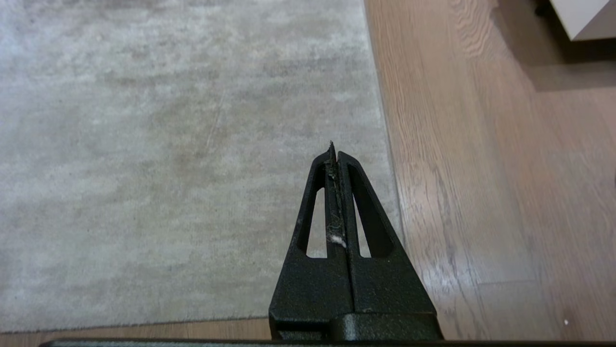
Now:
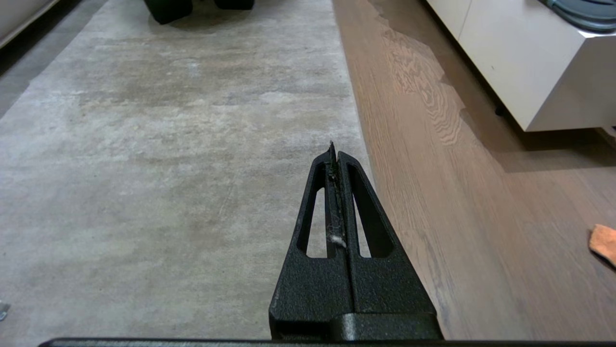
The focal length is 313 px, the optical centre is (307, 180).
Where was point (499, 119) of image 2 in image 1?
[538, 22]
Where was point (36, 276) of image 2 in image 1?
[18, 217]
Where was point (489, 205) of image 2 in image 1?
[512, 132]
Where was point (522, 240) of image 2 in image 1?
[543, 173]
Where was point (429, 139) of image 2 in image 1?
[451, 49]
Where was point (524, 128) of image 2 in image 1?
[572, 36]
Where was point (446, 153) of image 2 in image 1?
[468, 67]
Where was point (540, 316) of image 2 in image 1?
[549, 254]
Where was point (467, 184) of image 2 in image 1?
[489, 106]
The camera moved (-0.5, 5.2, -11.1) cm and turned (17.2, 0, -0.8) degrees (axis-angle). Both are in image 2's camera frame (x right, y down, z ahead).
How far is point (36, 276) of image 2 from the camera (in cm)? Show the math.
In image 1: (18, 217)
Lens distortion: small
With the camera's turn undone = (18, 217) rotated by (-17.2, 0, 0.8) degrees = (-8, 314)
Parallax in x = -8 - 36 = -44 px
Pixels from centre = -8 - 307 = -315 px
Depth = (focal length * move right - pixels from centre * move ahead) / parallax = (313 * (-0.5) - (-315) * (-11.1)) / (-44) = (-156.5 - 3496.5) / (-44) = -3653 / (-44) = 83.0 cm
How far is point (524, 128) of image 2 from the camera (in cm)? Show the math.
In image 1: (572, 36)
Lens distortion: small
With the camera's turn undone = (572, 36) rotated by (-17.2, 0, 0.8) degrees = (551, 142)
Parallax in x = 551 - 524 = 27 px
Pixels from centre = 551 - 307 = 244 px
Depth = (focal length * move right - pixels from centre * move ahead) / parallax = (313 * (-0.5) - 244 * (-11.1)) / 27 = (-156.5 - (-2708.4)) / 27 = 2551.9 / 27 = 94.5 cm
